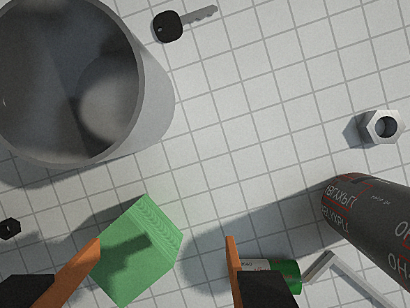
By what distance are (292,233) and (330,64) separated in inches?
5.67

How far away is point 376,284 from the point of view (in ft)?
0.690

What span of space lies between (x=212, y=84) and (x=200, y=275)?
168mm

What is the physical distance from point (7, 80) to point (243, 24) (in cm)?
16.7

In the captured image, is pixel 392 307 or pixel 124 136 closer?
pixel 124 136

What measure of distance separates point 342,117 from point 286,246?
119 millimetres

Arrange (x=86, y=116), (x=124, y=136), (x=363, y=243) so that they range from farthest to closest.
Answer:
1. (x=86, y=116)
2. (x=363, y=243)
3. (x=124, y=136)

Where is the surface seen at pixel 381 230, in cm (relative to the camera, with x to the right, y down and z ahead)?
(9.5, 4.1, 13.0)

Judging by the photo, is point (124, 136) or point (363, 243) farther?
point (363, 243)

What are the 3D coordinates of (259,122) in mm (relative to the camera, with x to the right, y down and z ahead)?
(46, -26, 201)

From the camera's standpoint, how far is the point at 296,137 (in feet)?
0.660

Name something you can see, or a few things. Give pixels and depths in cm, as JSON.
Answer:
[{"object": "hex key", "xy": [357, 280], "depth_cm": 20.3}, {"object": "can", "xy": [383, 226], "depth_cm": 12.9}, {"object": "block", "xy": [136, 251], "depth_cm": 16.5}, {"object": "mug", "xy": [70, 82], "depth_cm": 19.3}, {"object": "nut", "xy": [390, 130], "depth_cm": 19.1}]

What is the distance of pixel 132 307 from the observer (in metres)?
0.224

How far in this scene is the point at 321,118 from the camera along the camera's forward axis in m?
0.199

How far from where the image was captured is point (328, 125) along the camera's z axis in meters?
0.199

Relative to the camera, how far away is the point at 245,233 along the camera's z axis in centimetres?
21.1

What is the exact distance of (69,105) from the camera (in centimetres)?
19.5

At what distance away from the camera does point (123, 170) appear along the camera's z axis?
21.1 centimetres
